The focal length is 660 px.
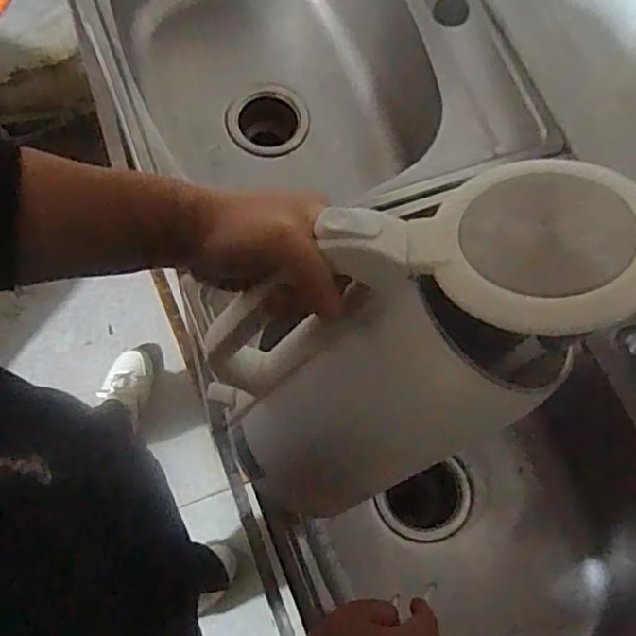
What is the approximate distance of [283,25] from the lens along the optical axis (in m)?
0.920

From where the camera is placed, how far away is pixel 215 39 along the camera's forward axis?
3.007 feet

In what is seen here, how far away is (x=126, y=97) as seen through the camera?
28.90 inches

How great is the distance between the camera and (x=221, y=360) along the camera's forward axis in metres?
0.462

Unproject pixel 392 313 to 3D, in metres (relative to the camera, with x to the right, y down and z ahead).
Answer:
(0.044, 0.000, 0.406)

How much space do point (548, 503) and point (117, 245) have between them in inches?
23.15

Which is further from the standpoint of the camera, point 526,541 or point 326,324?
point 526,541

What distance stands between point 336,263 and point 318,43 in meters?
0.630

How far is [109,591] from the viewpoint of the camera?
447 millimetres

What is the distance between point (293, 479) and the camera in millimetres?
523

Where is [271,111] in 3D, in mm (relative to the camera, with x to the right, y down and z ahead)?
(-66, -268, 903)

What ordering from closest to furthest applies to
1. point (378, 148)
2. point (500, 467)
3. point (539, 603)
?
point (539, 603)
point (500, 467)
point (378, 148)

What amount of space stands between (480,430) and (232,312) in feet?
0.602

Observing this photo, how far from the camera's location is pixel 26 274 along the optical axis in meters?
0.381

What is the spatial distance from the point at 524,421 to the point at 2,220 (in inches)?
25.22

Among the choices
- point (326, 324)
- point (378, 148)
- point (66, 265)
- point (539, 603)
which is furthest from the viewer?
point (378, 148)

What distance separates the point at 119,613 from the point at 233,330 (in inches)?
8.65

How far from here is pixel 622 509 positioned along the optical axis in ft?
2.353

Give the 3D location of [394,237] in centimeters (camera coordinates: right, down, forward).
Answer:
(4.1, -4.2, 37.8)

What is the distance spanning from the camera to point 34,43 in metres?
1.294

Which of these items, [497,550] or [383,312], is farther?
[497,550]

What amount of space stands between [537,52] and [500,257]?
0.465 m
